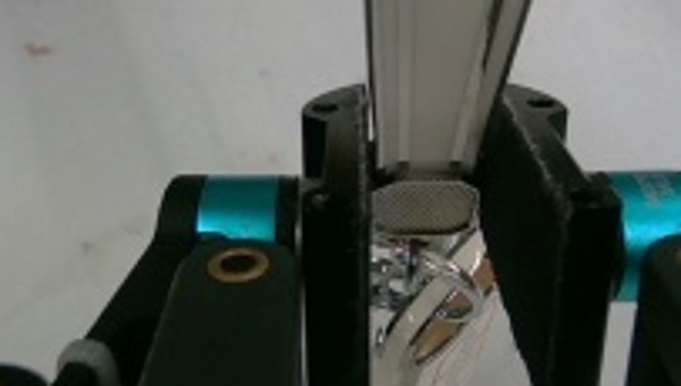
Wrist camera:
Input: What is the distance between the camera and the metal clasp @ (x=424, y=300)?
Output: 135 mm
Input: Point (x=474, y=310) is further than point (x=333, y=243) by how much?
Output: 53 mm
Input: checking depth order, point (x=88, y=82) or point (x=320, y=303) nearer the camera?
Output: Point (x=320, y=303)
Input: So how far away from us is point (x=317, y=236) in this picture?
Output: 84 mm
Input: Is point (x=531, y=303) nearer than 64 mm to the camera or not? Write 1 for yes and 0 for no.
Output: 0
